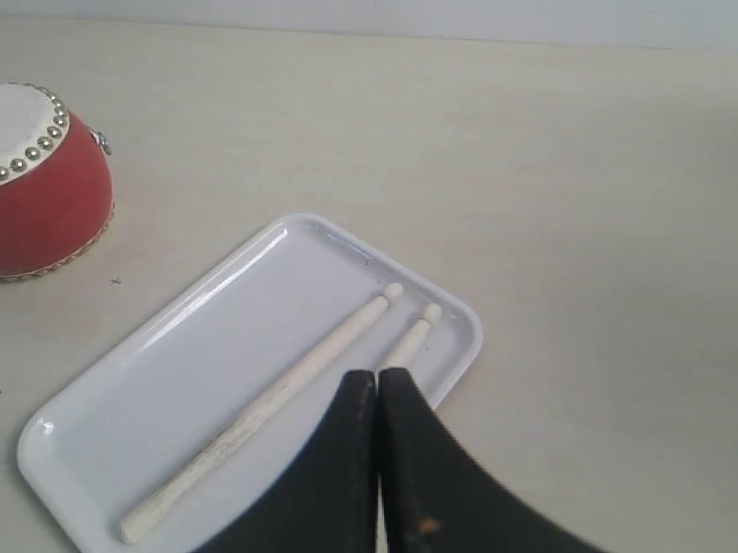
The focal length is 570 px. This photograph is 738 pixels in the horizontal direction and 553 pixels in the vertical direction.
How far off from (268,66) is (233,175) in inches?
6.80

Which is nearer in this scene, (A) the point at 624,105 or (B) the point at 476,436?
(B) the point at 476,436

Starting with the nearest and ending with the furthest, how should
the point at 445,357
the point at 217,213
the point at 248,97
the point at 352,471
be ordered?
the point at 352,471 → the point at 445,357 → the point at 217,213 → the point at 248,97

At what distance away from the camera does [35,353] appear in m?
0.402

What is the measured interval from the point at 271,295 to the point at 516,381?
0.594 feet

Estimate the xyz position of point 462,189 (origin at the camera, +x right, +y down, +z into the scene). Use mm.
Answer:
(81, -55, 479)

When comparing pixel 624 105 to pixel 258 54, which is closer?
pixel 624 105

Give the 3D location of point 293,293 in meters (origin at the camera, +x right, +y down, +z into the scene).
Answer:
(-0.054, 0.028, 0.418)

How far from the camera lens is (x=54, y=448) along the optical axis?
0.354m

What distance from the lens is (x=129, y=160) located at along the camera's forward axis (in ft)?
1.738

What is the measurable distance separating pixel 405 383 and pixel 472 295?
308 millimetres

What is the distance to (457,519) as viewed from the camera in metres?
0.066

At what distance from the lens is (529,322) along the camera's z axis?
1.284ft

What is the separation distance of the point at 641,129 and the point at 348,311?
0.319 metres

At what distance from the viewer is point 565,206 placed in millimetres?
458

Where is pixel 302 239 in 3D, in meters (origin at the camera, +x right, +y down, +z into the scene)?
(-0.051, -0.013, 0.452)

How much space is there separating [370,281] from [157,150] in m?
0.260

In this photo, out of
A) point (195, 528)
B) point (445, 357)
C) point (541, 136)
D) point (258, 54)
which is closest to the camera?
point (195, 528)

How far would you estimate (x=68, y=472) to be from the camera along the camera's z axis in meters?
0.344

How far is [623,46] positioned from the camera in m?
0.597

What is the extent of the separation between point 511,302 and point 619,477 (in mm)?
128

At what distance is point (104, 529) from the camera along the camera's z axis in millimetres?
322

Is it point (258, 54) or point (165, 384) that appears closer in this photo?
point (165, 384)
